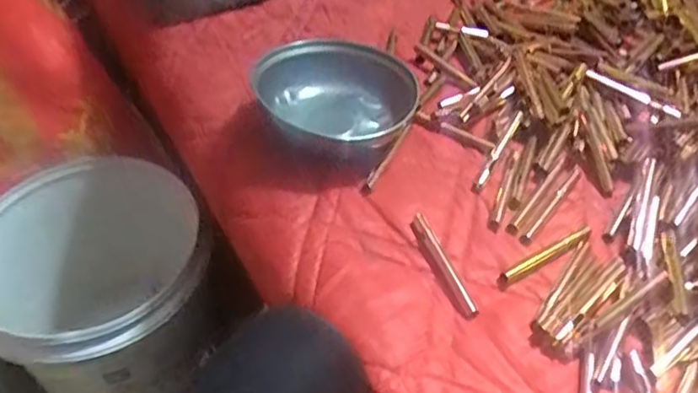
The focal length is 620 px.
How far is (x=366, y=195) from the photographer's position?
0.501 meters

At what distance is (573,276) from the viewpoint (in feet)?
1.470

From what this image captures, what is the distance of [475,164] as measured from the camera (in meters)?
0.535

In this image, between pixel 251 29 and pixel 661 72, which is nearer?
pixel 661 72

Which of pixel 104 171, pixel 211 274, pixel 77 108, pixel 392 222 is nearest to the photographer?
pixel 392 222

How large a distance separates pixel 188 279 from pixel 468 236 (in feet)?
1.016

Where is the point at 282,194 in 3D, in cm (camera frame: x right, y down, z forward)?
(-5.4, -0.2, 50.3)

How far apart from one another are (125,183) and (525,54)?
0.531 m

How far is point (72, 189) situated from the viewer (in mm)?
789

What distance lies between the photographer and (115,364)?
669 millimetres

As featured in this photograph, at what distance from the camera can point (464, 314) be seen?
1.406 feet

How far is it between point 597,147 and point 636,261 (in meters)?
0.115

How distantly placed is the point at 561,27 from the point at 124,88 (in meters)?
0.558

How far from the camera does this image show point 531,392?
0.393 m

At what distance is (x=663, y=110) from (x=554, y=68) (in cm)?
10.6

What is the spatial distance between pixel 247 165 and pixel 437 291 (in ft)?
0.636

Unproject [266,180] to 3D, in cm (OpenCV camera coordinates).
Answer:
(-6.8, -1.3, 51.4)

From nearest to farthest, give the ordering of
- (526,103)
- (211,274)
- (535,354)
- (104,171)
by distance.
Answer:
1. (535,354)
2. (526,103)
3. (211,274)
4. (104,171)

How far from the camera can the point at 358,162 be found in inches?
20.14

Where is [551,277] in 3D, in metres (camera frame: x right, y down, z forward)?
(0.148, 0.059, 0.454)

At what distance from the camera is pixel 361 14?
68.8 cm

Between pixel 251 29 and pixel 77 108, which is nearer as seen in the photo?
pixel 251 29

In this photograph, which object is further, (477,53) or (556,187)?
(477,53)
